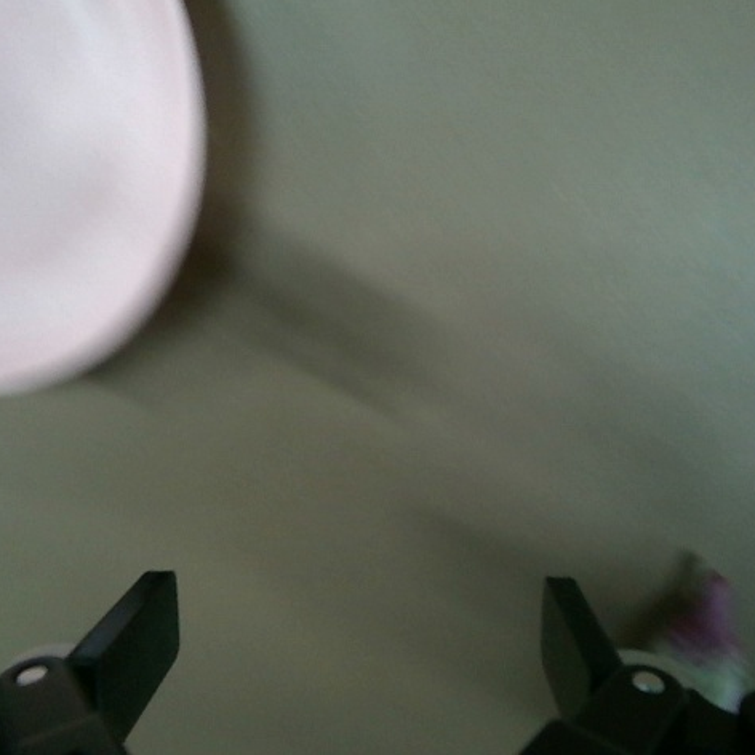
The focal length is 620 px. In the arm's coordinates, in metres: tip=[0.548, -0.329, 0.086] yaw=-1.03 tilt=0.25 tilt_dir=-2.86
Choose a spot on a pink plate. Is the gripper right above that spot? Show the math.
Pink plate: pixel (45, 106)
Going straight down, the gripper lands at: (388, 458)
Error right in the picture ≈ -0.110 m
Error up in the picture ≈ 0.134 m
Picture right, in the arm's axes = (cos(yaw), sin(yaw)) = (cos(-1.03), sin(-1.03)) = (0.515, -0.857)
Picture up, in the arm's axes = (-sin(yaw), cos(yaw)) = (0.857, 0.515)
Move = error right * picture right + error up * picture up = -0.110 * (0.515, -0.857) + 0.134 * (0.857, 0.515) = (0.058, 0.163) m
New position = tip + move = (0.548, -0.329) + (0.058, 0.163) = (0.606, -0.166) m
Distance to move = sqrt(0.058^2 + 0.163^2) = 0.173 m
Lined up (within 0.02 m)? 0.173 >= 0.02, so no
